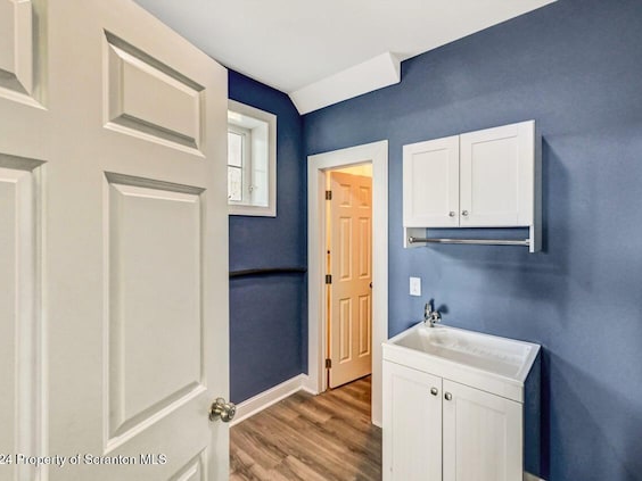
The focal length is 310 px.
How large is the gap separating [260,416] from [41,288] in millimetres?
2354

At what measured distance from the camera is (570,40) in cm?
158

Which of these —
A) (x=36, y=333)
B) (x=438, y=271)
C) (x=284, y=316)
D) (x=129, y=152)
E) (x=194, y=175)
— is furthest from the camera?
(x=284, y=316)

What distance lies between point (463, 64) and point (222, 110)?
169 cm

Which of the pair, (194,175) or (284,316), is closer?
(194,175)

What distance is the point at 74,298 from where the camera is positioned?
605 mm

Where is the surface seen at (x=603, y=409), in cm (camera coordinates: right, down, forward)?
(141, 85, 149)

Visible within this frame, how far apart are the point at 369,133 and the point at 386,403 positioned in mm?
1885

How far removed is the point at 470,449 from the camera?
138 cm

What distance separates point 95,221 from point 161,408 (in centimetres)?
48

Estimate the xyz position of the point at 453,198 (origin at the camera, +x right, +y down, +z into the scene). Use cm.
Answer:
(74, -23, 171)

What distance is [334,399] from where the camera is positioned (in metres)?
2.73

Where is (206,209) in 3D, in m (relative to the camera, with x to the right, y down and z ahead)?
(-0.34, -0.09, 0.95)

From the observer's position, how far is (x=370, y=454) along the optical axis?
6.65 feet

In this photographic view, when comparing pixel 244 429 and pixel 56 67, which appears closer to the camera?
pixel 56 67

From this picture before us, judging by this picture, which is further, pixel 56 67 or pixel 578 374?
pixel 578 374

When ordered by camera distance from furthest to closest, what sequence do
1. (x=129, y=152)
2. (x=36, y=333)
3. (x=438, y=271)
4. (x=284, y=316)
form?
(x=284, y=316) → (x=438, y=271) → (x=129, y=152) → (x=36, y=333)

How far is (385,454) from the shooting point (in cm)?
167

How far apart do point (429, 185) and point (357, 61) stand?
1.13m

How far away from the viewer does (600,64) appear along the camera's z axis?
1.50 m

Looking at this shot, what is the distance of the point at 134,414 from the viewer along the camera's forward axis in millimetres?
719

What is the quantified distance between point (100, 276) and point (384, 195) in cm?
198

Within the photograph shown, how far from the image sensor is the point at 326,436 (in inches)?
87.4
